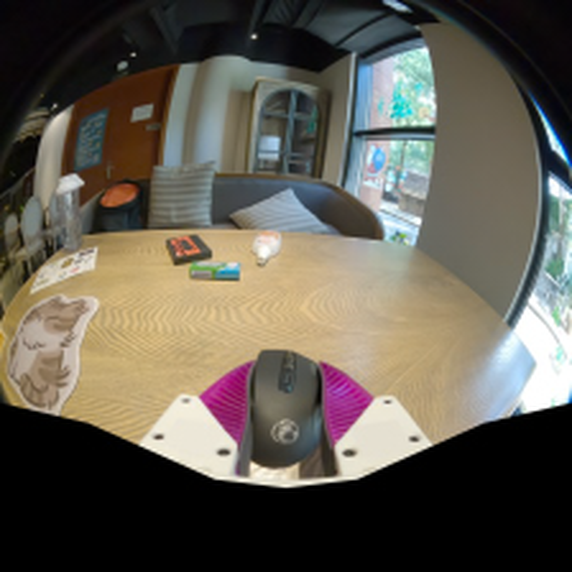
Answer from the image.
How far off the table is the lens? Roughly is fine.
about 7 in
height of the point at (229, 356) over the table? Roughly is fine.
about 0 in
